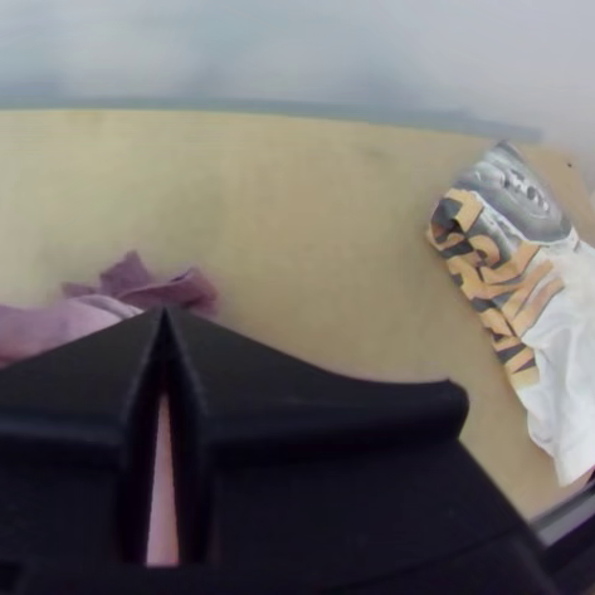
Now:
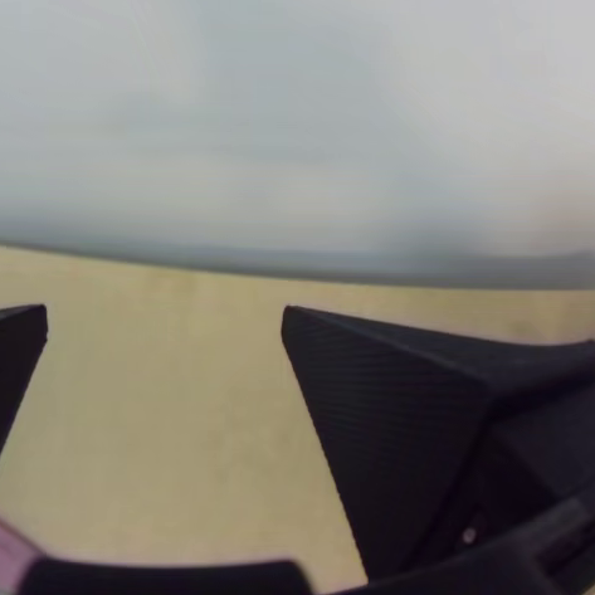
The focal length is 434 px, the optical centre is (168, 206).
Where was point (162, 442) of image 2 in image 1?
[74, 225]
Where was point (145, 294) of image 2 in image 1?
[66, 130]
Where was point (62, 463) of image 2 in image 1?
[5, 250]
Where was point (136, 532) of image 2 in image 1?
[55, 293]
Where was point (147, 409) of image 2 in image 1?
[65, 204]
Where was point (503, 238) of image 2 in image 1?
[359, 86]
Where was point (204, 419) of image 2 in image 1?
[104, 207]
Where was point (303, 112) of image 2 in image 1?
out of view
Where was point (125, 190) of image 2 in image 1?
[50, 58]
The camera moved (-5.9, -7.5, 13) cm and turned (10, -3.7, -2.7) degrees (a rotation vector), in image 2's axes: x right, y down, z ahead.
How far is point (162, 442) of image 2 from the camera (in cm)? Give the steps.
In image 1: (74, 225)
Lens distortion: too large to triangulate
Depth ≈ 25.7 cm
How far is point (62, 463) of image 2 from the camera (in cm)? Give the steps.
In image 1: (5, 250)
Lens distortion: too large to triangulate
Depth ≈ 25.2 cm
